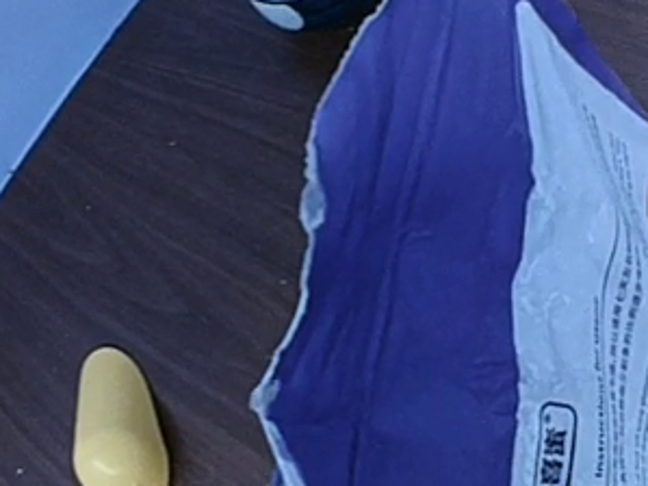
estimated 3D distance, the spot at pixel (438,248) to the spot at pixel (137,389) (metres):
0.377
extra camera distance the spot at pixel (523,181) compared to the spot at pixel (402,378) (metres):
0.030
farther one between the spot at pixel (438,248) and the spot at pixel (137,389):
spot at pixel (137,389)
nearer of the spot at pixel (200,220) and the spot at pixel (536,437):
spot at pixel (536,437)
